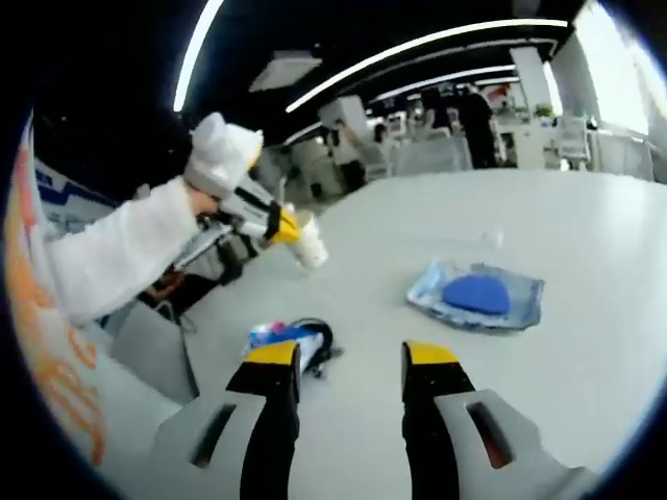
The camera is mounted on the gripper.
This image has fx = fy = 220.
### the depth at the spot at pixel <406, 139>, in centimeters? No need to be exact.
About 325 cm

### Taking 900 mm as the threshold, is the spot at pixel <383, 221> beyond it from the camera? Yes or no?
No

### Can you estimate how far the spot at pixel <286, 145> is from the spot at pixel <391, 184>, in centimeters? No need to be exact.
About 446 cm

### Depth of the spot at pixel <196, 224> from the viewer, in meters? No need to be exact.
About 0.22 m

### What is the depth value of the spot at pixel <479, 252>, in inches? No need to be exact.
About 15 in

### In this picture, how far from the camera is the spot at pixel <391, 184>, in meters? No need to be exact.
About 1.03 m

